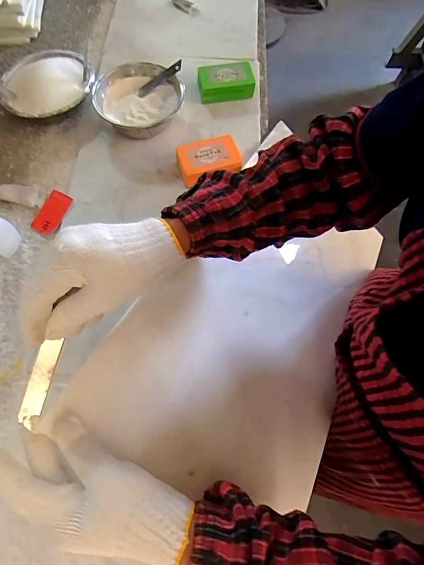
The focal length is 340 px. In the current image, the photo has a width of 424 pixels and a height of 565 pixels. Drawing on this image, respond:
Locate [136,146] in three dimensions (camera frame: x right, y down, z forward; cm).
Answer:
(-13.1, -23.0, 57.0)

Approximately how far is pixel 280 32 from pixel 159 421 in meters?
2.201

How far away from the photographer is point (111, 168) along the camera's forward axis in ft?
1.805

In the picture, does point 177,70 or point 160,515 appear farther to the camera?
point 177,70

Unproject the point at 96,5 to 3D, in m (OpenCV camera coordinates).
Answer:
(-0.260, -0.616, 0.741)

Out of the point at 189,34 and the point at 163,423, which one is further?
the point at 189,34

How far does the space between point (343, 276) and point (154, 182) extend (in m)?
0.348

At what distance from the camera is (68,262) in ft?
0.819

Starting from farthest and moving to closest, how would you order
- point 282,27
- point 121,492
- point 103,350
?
point 282,27 > point 103,350 > point 121,492

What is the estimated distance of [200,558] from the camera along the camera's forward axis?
24.3cm

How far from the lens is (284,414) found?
442 millimetres

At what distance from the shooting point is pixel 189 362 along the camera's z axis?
386mm

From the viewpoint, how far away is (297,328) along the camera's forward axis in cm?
49.7

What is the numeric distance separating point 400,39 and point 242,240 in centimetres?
179.3

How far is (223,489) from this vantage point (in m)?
0.285

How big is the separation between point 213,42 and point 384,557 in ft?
2.643

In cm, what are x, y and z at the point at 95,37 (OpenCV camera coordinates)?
(-24.8, -51.6, 70.2)

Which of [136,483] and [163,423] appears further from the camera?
[163,423]

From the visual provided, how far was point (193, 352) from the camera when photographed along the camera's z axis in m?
0.392

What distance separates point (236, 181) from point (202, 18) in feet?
2.030

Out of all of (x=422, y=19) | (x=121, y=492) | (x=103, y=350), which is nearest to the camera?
(x=121, y=492)

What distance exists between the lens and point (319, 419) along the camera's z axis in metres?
0.454

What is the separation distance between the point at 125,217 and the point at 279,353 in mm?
301
